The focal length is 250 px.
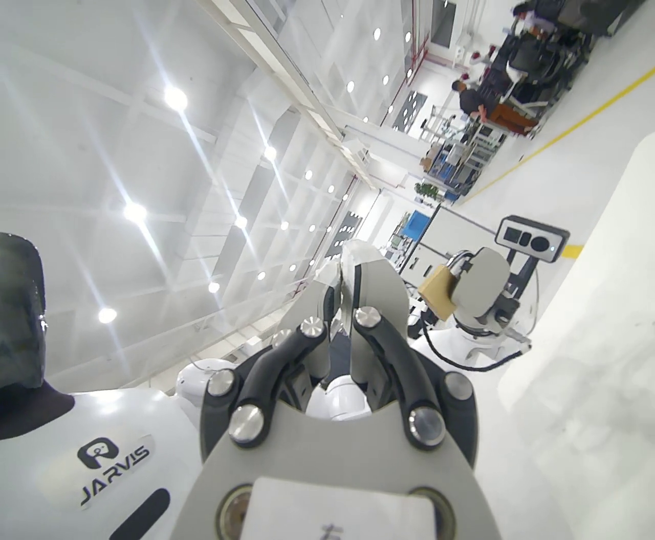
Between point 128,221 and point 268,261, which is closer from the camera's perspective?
point 128,221

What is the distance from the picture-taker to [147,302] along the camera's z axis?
3.453 meters

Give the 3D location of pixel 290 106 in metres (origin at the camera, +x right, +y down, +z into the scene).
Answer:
(-0.776, -2.638, 4.223)

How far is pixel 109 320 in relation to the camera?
3.040 meters

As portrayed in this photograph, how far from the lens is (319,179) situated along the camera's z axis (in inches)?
230.86

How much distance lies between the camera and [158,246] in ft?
10.746

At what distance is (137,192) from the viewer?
9.087 ft

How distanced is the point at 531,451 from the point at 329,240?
22.354 ft

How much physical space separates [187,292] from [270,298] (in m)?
2.486

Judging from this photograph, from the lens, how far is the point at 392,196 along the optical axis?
668.2 cm

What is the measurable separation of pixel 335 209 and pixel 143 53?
17.238 feet

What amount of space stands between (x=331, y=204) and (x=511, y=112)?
4.317 m

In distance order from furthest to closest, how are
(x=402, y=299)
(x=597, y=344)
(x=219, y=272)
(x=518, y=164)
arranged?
(x=219, y=272) > (x=518, y=164) > (x=597, y=344) > (x=402, y=299)

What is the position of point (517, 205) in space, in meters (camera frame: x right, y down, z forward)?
(2.293, -0.647, 3.040)

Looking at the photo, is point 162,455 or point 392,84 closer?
point 162,455

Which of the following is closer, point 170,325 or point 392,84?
point 170,325

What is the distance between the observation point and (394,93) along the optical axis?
6.310 m

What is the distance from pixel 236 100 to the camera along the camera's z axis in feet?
10.960

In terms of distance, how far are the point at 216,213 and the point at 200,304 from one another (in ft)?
5.818

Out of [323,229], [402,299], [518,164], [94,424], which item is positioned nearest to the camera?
[402,299]

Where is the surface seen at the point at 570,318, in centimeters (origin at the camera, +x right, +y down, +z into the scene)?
(42.8, 11.3, 42.8)

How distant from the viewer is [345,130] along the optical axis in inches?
218.55

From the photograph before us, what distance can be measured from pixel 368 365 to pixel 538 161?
427.8 cm
